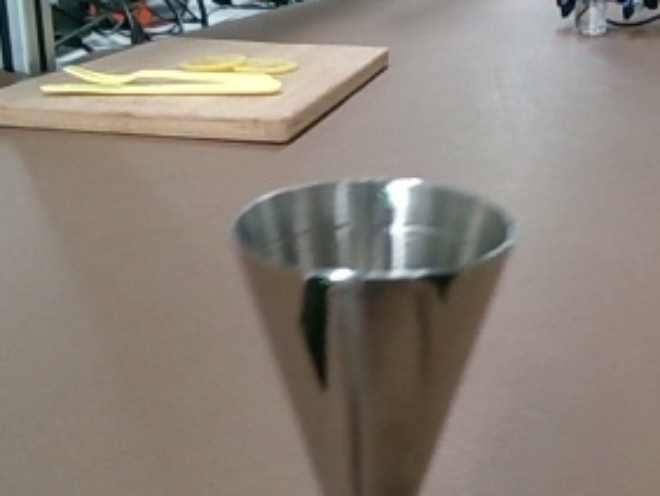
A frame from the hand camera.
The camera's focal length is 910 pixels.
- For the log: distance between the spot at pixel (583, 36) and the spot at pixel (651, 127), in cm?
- Approx. 51.1 centimetres
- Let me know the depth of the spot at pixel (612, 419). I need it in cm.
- Approx. 29.9 centimetres
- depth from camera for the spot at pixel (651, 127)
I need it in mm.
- Approx. 687 millimetres
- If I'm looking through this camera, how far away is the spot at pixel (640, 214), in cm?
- Approx. 49.4 centimetres
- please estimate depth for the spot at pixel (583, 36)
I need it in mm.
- Approx. 1156 millimetres
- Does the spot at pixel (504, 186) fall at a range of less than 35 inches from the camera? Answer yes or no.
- Yes
